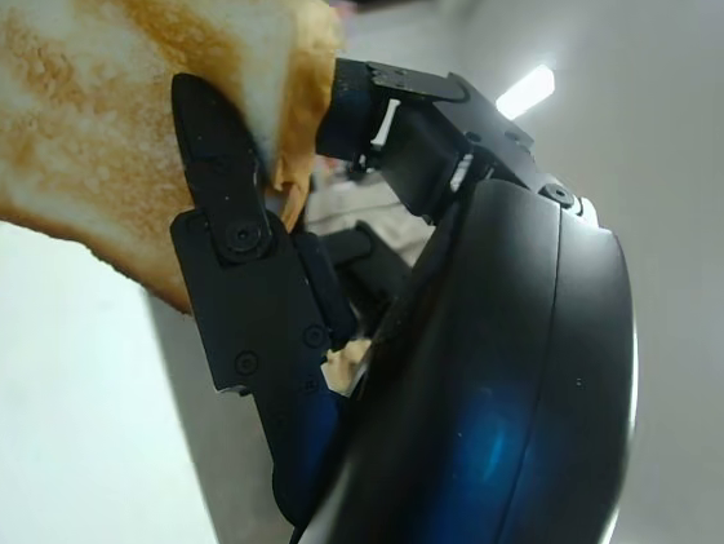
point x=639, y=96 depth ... 1.78 m.
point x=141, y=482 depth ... 0.44 m.
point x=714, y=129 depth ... 1.52 m.
